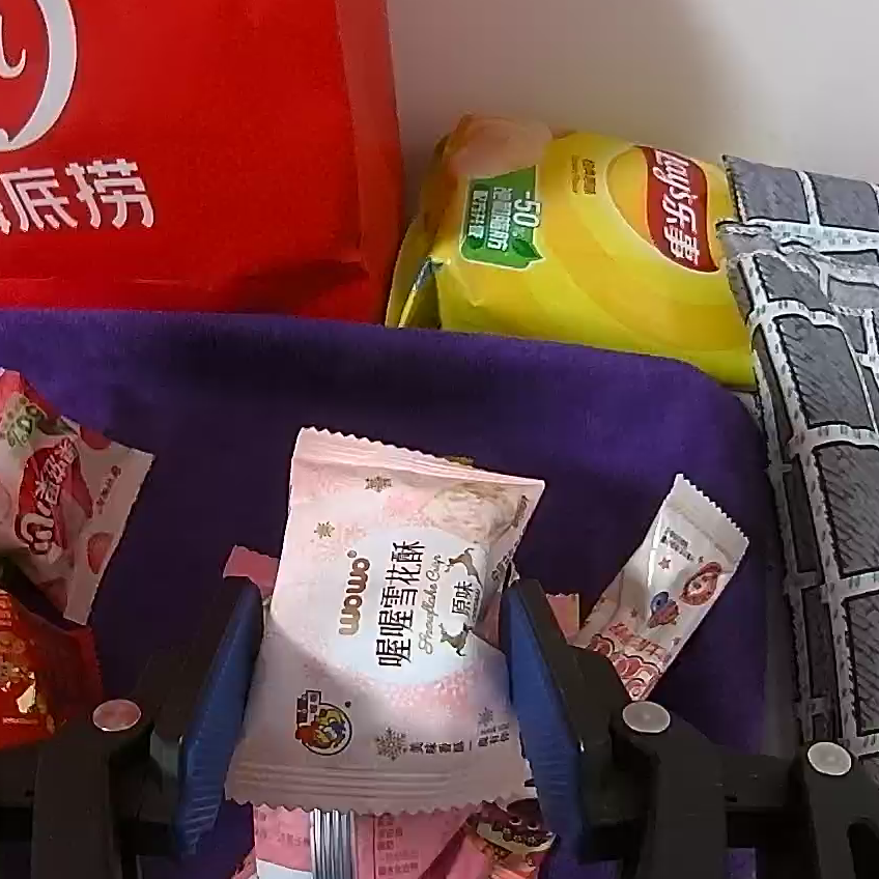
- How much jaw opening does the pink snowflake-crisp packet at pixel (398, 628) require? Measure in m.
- 0.042 m
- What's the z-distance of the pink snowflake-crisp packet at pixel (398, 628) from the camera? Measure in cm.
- 10.2 cm
